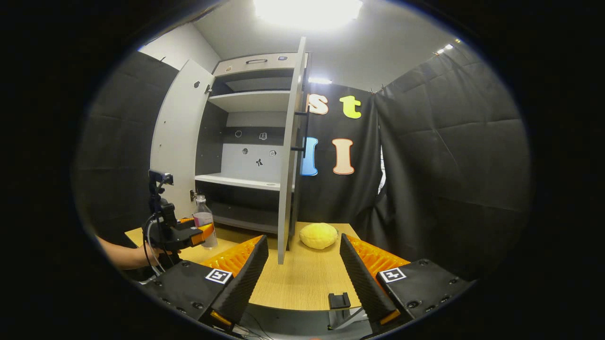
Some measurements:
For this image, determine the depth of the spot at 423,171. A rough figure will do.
15 in.
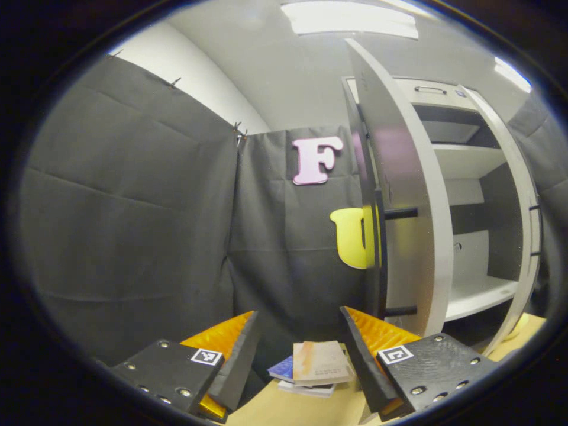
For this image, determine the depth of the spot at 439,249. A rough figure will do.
4 in.
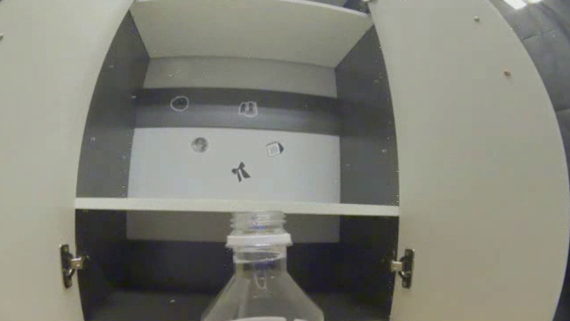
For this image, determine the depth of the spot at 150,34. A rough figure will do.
22 in.
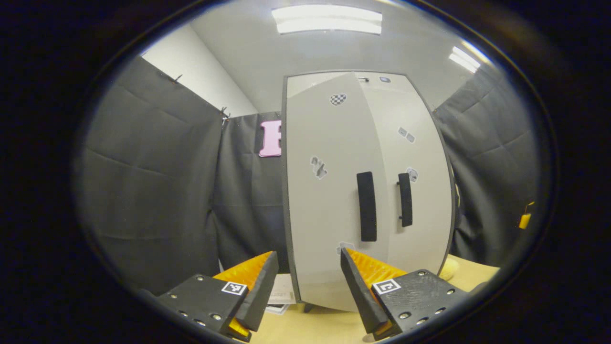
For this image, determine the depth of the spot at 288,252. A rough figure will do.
16 in.
